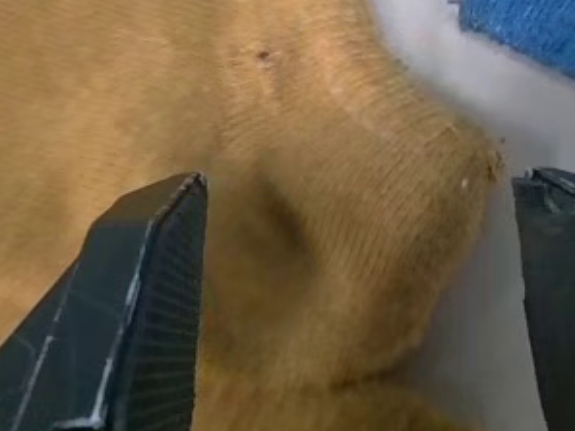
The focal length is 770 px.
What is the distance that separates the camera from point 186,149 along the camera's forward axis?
119 millimetres

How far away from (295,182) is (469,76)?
35 mm

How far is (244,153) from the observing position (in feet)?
0.389

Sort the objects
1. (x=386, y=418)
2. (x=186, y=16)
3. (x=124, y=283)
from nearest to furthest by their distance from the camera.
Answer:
1. (x=124, y=283)
2. (x=386, y=418)
3. (x=186, y=16)

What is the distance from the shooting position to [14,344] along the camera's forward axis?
0.069m

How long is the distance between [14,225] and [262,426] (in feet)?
0.155

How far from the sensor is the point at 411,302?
105 millimetres

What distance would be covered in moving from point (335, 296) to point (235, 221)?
0.064 feet

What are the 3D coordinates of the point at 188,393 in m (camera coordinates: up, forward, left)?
(-0.019, 0.085, 0.011)

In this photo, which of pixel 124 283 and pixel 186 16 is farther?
pixel 186 16

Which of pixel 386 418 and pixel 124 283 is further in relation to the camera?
pixel 386 418

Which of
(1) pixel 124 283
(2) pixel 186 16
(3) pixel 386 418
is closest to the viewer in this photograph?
(1) pixel 124 283

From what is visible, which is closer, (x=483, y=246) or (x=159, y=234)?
(x=159, y=234)

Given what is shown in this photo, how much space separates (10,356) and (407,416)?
0.054 m

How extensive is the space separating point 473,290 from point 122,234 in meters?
0.053

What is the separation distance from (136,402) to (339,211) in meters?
0.051

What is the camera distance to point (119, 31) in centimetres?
12.5

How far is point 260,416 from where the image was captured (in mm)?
106

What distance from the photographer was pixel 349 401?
0.104 meters

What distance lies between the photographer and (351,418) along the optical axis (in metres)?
0.103

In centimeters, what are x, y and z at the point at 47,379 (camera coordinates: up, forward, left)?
(-1.4, 6.6, 2.0)

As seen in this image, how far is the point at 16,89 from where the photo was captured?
12.2 cm

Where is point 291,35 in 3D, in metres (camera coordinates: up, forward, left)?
(0.029, 0.122, -0.001)
